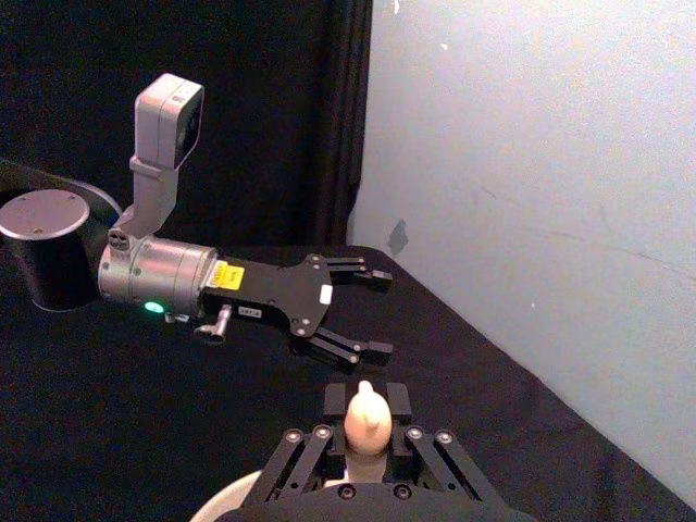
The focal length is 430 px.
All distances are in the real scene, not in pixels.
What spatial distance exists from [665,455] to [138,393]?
18.76 inches

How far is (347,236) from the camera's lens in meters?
1.024

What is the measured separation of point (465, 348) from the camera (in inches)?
21.32

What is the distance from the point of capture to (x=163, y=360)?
17.65 inches

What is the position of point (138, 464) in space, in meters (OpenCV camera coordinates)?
(-0.158, 0.155, 0.323)

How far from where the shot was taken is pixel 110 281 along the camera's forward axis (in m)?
0.312

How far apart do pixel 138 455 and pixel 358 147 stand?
0.743 metres

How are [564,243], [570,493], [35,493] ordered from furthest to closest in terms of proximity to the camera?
[564,243] → [570,493] → [35,493]

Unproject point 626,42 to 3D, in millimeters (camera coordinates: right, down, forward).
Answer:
(260, -202, 392)

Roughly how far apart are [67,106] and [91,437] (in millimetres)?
629

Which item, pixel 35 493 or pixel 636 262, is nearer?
pixel 35 493

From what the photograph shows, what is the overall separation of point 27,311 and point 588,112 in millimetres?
661

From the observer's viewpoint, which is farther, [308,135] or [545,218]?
[308,135]

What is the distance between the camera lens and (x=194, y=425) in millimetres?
368

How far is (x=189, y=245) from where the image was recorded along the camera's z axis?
33.3 centimetres

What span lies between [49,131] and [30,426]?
588mm

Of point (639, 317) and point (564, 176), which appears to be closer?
point (639, 317)

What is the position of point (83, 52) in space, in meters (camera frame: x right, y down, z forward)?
(-0.442, -0.352, 0.714)

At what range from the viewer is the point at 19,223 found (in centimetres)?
29.4

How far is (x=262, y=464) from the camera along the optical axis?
338 mm

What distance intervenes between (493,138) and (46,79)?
72.2cm

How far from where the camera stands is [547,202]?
483mm

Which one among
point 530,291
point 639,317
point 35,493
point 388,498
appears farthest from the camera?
point 530,291
